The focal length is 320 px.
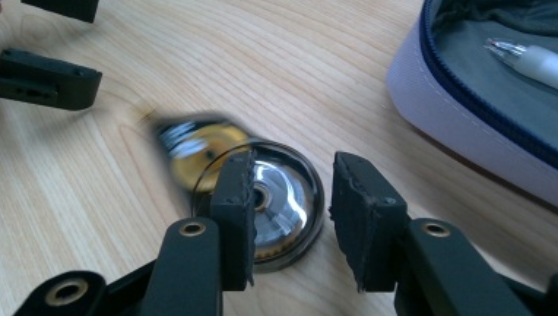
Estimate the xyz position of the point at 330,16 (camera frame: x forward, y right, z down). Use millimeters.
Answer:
(192, 31, -85)

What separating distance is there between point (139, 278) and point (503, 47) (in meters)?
0.167

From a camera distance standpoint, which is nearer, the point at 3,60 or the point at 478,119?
the point at 478,119

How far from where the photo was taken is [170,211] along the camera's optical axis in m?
0.131

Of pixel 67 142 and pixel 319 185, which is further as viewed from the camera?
pixel 67 142

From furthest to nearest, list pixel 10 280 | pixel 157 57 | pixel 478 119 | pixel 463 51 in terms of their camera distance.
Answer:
pixel 157 57 → pixel 463 51 → pixel 10 280 → pixel 478 119

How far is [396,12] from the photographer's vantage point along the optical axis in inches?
7.38

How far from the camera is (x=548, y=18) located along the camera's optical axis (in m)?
0.155

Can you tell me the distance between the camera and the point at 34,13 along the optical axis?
23.6 centimetres

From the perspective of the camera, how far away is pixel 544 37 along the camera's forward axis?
0.152m

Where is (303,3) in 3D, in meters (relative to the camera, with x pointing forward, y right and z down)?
(0.203, 0.015, -0.098)

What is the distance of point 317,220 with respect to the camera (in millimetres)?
97

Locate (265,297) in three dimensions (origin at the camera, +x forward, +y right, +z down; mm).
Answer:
(109, -5, 48)

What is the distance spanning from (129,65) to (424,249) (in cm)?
18.8

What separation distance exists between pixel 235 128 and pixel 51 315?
4.37 inches

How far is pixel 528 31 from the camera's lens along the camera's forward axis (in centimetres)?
15.5

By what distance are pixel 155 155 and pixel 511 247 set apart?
0.146 meters

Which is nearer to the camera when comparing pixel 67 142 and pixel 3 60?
pixel 3 60

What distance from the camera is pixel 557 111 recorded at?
0.418ft

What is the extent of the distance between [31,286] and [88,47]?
0.500 feet

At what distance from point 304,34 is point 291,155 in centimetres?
9.9

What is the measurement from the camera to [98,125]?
16.3cm

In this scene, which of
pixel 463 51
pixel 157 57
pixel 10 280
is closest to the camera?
pixel 10 280
